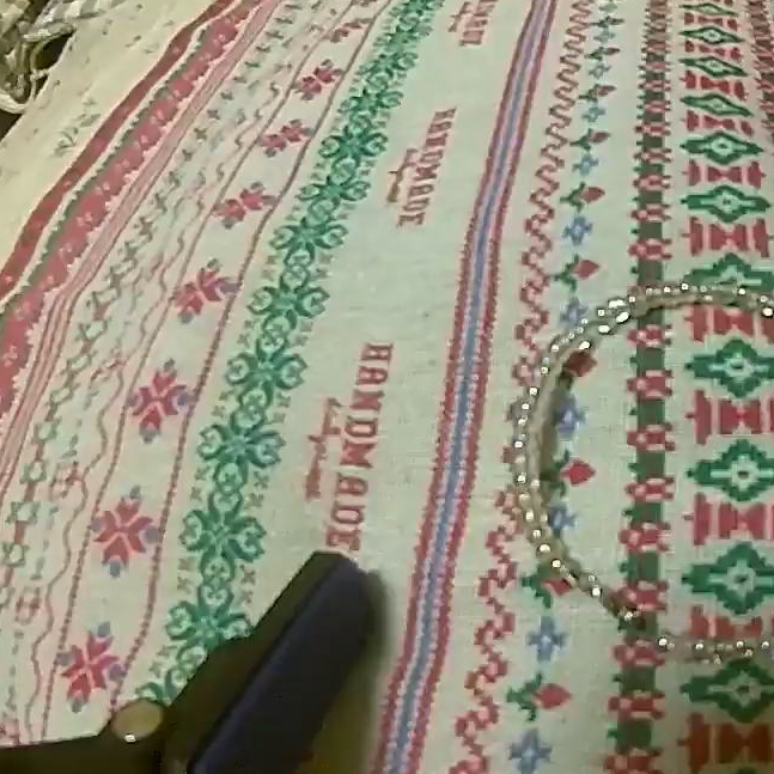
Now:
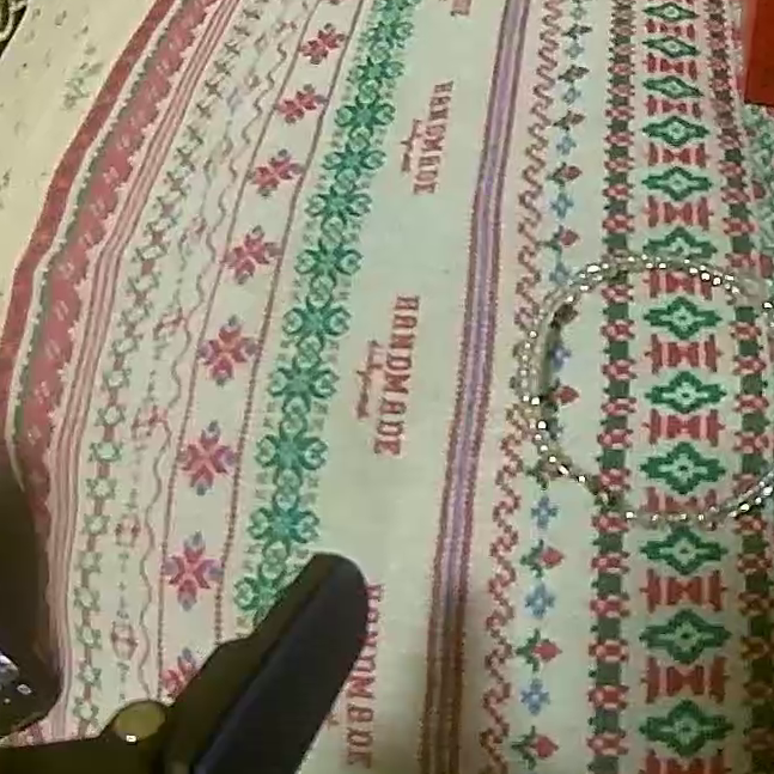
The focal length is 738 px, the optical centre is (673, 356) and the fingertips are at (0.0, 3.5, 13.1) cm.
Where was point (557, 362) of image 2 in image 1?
[566, 428]
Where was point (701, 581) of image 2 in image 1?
[768, 731]
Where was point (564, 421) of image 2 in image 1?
[573, 509]
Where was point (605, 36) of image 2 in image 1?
[636, 57]
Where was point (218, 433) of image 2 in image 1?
[139, 501]
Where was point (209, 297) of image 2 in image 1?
[150, 338]
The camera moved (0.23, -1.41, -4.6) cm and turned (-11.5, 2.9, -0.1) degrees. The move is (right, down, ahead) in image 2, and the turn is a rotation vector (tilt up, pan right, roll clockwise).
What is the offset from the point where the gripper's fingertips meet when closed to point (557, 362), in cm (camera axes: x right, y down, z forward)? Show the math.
Same point in image 1: (566, 428)
Lens distortion: small
Without the rotation = (566, 428) rotated by (11.5, -2.9, 0.1) degrees = (527, 279)
Disparity in y = 279 - 362 = -83 px
Pixels from centre = 279 - 356 = -77 px
Depth = (focal length * move down - pixels from centre * move ahead) / disparity = (738 * (-1.41) - (-77) * (-4.6)) / (-83) = (-1040.58 - 354.2) / (-83) = -1394.78 / (-83) = 16.8 cm
Right of the camera = (x - centre x) * depth / focal length = (557 - 673) * 16.8 / 738 = -2.6 cm
Down from the camera = (y - centre y) * depth / focal length = (362 - 356) * 16.8 / 738 = 0.1 cm
From the fingertips = (right, down, depth) - fingertips = (-2.6, 0.1, 16.8) - (0.0, 3.5, 13.1) = (-2.6, -3.4, 3.7) cm
Between the fingers? no
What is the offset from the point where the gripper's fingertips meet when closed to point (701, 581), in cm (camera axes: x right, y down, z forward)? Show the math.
Same point in image 1: (768, 731)
Lens distortion: too large to triangulate
Depth by eye ~ 14.0 cm
Right of the camera = (x - centre x) * depth / focal length = (701 - 673) * 14.0 / 738 = 0.5 cm
Down from the camera = (y - centre y) * depth / focal length = (581 - 356) * 14.0 / 738 = 4.3 cm
From the fingertips = (right, down, depth) - fingertips = (0.5, 4.3, 14.0) - (0.0, 3.5, 13.1) = (0.5, 0.8, 0.9) cm
Between the fingers? maybe
